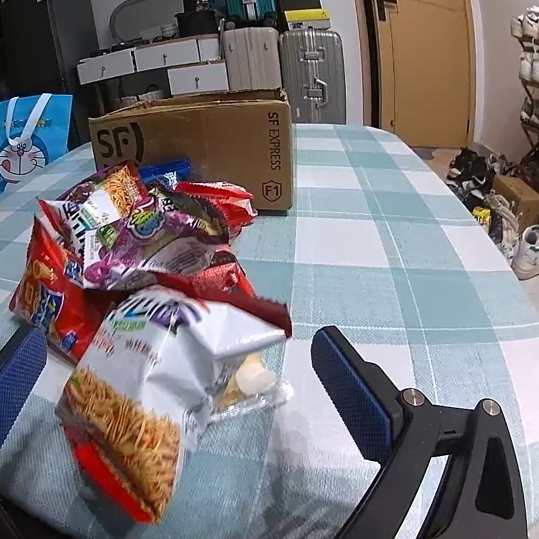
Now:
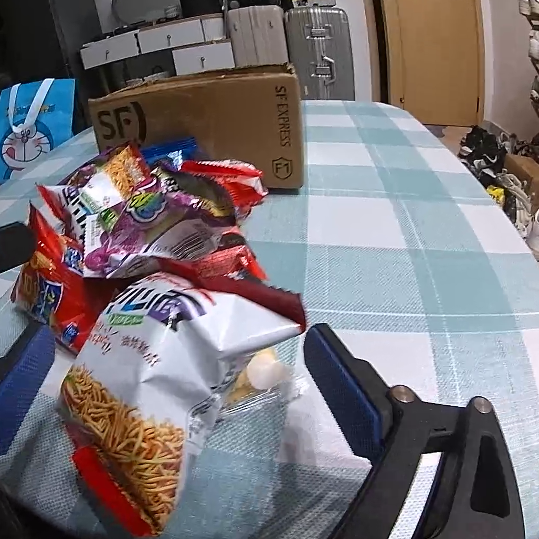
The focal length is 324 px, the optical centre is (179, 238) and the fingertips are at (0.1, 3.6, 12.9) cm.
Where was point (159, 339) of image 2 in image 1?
[161, 342]
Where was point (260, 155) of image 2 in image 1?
[251, 178]
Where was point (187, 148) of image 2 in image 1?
[182, 169]
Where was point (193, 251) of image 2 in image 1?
[187, 267]
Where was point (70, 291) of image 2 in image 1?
[70, 301]
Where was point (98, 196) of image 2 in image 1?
[97, 212]
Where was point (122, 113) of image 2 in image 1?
[120, 133]
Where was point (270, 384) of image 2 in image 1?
[258, 390]
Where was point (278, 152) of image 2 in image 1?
[269, 175]
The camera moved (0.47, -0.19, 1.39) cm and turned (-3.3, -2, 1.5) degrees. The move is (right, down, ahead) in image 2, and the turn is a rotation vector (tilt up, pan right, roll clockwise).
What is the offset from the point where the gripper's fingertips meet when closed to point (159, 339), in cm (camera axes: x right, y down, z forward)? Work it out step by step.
Same point in image 1: (161, 342)
Lens distortion: small
Corrected for the turn = (161, 342) rotated by (3.3, 2, -1.5) degrees = (175, 322)
Shift in y = 322 - 339 = -17 px
Pixels from centre = 322 - 238 = 84 px
Depth = (focal length · move down - pixels from centre · move ahead) / shift = (324 · (-0.19) - 84 · 1.39) / (-17) = (-61.56 - 116.76) / (-17) = -178.32 / (-17) = 10.5 cm
Right of the camera = (x - centre x) · depth / focal length = (159 - 179) · 10.5 / 324 = -0.6 cm
Down from the camera = (y - centre y) · depth / focal length = (339 - 238) · 10.5 / 324 = 3.3 cm
From the fingertips = (right, down, depth) - fingertips = (-0.6, 3.3, 10.5) - (0.1, 3.6, 12.9) = (-0.7, -0.3, -2.4) cm
Would closing now pinch that exact spot? yes
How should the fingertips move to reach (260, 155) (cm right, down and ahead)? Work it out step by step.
Same point in image 1: (251, 178)
Lens distortion: small
Corrected for the turn = (251, 178) rotated by (3.3, 2, -1.5) degrees = (262, 156)
Shift in x = 262 - 260 = 2 px, too small to triangulate
Estimated depth ≈ 30.1 cm
Right of the camera ≈ 7.9 cm
Down from the camera ≈ -8.1 cm
From the fingertips = (right, down, depth) - fingertips = (7.9, -8.1, 30.1) - (0.1, 3.6, 12.9) = (7.8, -11.7, 17.2) cm
Would closing now pinch that exact spot? no
